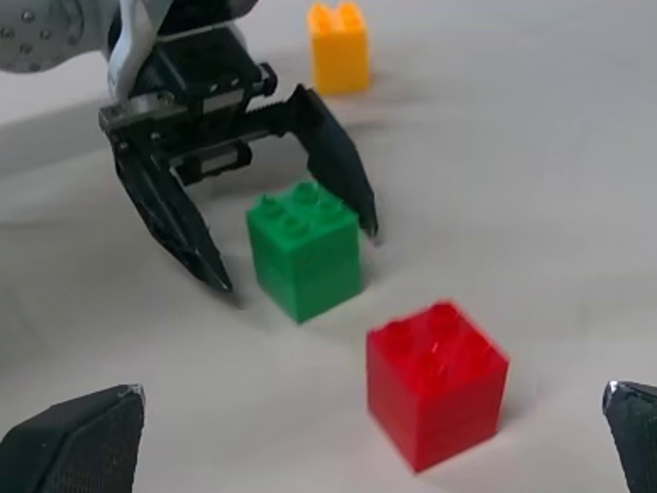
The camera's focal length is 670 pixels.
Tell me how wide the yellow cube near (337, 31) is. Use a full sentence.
The true width of the yellow cube near (337, 31) is 3.0 cm.

